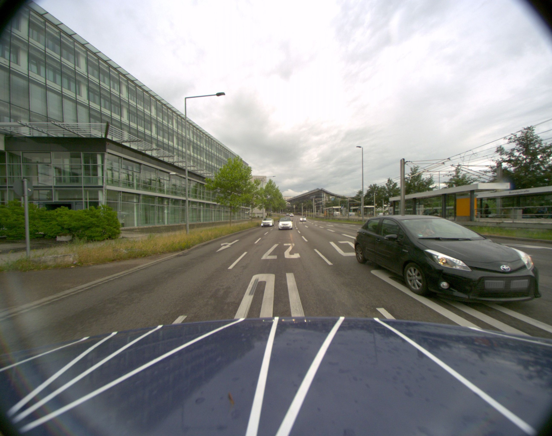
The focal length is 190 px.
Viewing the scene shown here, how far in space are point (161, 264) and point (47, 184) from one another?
21748 mm

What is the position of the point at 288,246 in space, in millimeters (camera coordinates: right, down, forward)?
(629, 1485, 11078)

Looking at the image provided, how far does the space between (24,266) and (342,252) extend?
11.3 m

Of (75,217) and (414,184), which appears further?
(414,184)

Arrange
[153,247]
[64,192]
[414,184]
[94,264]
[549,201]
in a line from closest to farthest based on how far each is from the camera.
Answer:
[94,264]
[153,247]
[64,192]
[549,201]
[414,184]

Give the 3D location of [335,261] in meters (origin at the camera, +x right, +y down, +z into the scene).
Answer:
(2.17, 1.51, 7.15)

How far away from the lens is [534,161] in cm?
2797

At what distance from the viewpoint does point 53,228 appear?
12.8m

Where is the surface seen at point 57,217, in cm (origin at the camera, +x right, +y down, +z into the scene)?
(-1582, -21, 1395)

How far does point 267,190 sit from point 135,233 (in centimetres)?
3606

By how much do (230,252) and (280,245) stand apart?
3.19 metres

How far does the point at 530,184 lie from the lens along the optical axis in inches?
1090

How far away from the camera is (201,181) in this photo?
118 feet

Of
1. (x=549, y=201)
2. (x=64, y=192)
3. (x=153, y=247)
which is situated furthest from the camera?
(x=549, y=201)

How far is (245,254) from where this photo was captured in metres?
9.19

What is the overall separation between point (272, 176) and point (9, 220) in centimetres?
3915

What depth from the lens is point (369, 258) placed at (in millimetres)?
5424

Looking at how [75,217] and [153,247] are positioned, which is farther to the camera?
[75,217]

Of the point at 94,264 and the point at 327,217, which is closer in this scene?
the point at 94,264

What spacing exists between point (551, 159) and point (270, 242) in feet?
148

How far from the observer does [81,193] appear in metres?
20.3

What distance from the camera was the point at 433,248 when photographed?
382cm

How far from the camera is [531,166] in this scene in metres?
28.2
